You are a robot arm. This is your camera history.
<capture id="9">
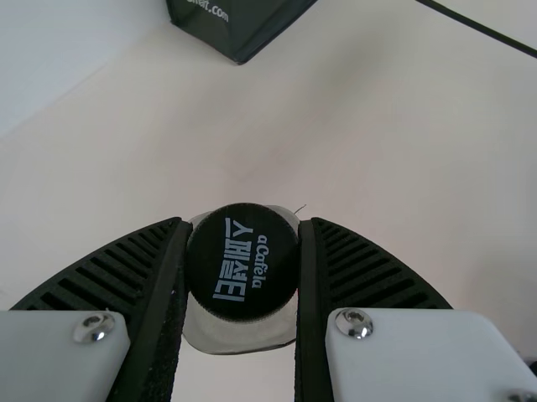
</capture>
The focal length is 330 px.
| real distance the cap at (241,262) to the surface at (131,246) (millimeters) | 35 |
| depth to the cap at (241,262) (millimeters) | 106 |
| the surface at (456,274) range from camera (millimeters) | 327 |
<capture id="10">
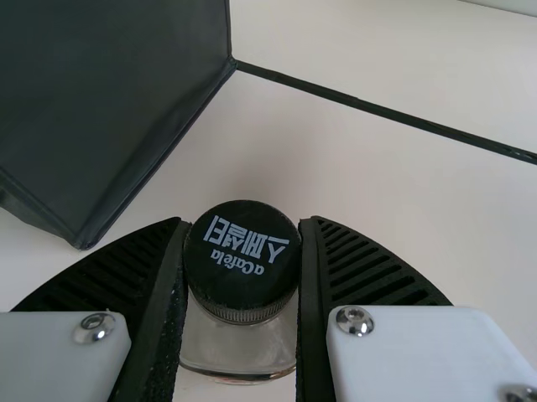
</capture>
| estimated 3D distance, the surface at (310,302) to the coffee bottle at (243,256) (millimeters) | 30 |
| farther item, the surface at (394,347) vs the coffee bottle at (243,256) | coffee bottle at (243,256) |
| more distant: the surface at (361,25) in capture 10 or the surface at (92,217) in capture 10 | surface at (361,25) in capture 10 |
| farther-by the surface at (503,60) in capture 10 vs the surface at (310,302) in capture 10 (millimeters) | 352 |
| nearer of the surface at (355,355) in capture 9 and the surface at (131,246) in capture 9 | surface at (355,355) in capture 9 |
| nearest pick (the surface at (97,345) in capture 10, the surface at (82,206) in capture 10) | surface at (97,345) in capture 10 |
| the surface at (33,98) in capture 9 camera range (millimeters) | 377 |
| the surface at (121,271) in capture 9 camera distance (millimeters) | 90 |
